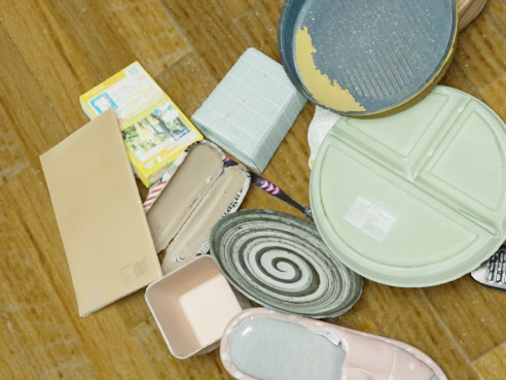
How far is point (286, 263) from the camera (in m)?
1.030
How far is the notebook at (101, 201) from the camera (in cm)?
111.9
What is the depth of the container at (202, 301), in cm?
106.2
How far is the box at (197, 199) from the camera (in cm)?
110.2
